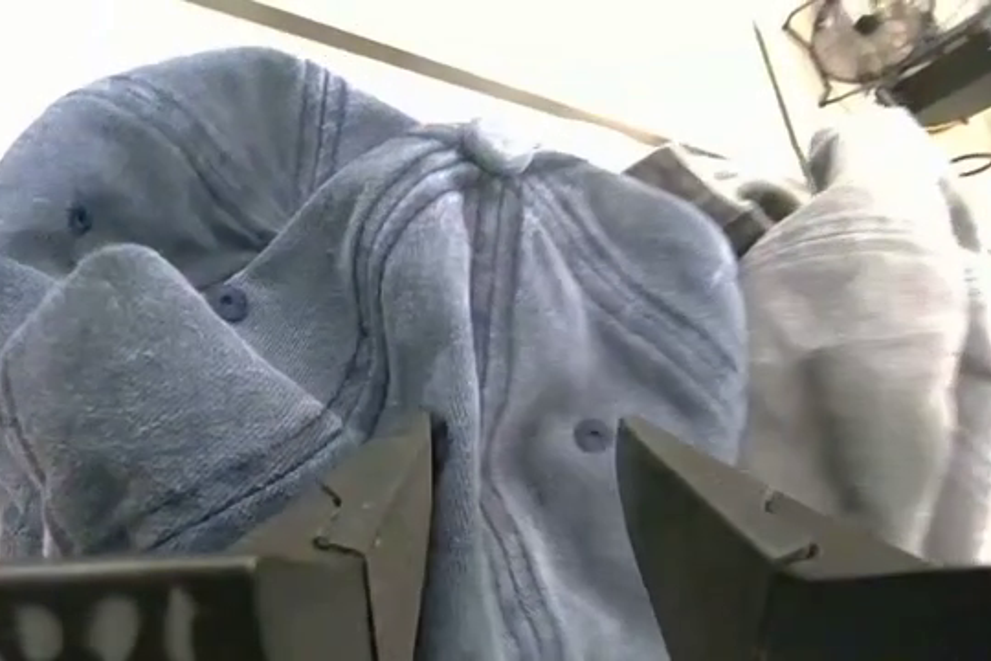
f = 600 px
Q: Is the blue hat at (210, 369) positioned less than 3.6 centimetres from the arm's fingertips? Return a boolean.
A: False
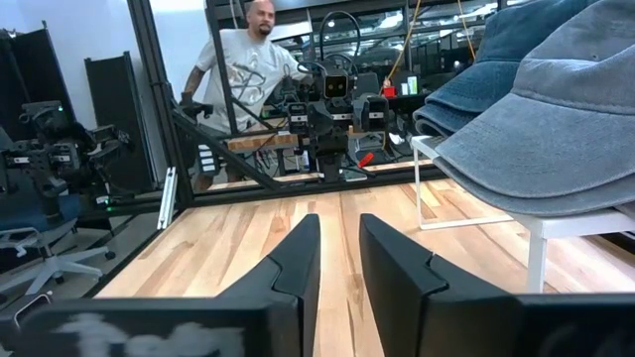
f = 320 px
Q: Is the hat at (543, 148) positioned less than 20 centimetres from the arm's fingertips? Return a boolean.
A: True
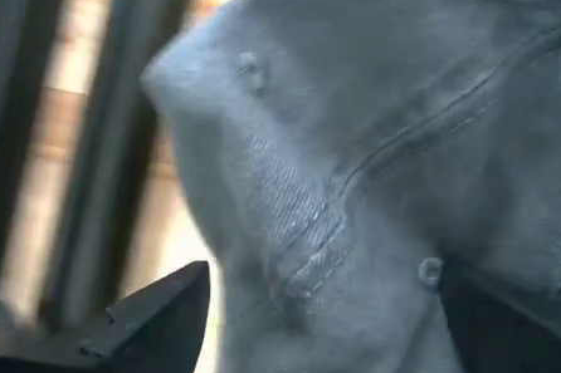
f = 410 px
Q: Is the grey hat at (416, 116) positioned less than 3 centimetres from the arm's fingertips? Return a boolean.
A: False
